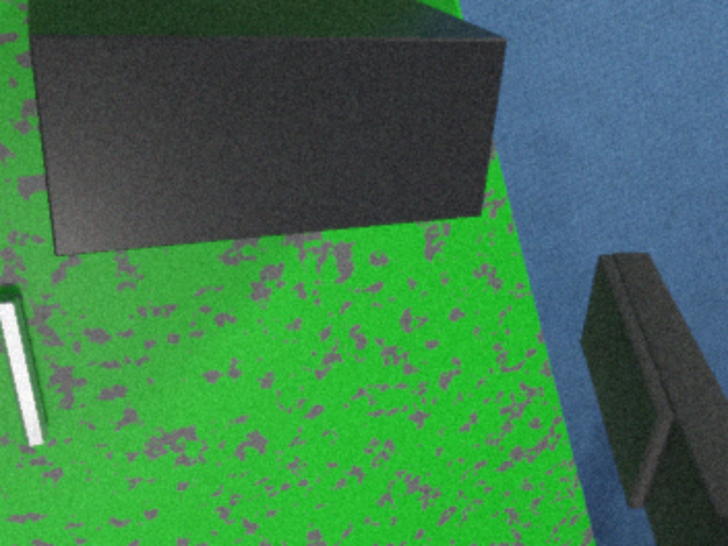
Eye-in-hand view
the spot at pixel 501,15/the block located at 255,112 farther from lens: the spot at pixel 501,15
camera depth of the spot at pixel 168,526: 29.1cm
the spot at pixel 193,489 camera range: 28.7cm
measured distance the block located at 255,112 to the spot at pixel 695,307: 165.8cm
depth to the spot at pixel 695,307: 163.9cm
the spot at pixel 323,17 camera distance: 17.8cm
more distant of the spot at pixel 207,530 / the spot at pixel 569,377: the spot at pixel 569,377
